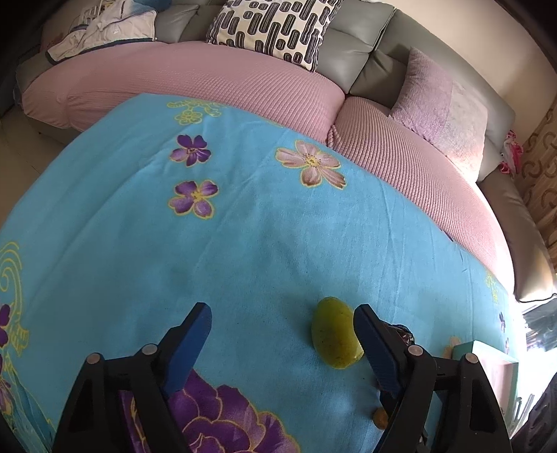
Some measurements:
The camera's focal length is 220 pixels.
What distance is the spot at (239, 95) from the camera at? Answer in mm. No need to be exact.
The camera is 328 millimetres from the spot at (239, 95).
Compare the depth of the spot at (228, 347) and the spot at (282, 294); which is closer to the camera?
Going with the spot at (228, 347).
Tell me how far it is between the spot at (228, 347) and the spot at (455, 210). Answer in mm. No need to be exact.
Just about 473 millimetres.
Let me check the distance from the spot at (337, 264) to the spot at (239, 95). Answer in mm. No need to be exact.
About 326 millimetres.
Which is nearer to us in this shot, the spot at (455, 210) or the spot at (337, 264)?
That's the spot at (337, 264).
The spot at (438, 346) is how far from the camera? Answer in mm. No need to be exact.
It's about 163 millimetres away.
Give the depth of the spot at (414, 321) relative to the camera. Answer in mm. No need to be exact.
That's 173 millimetres.
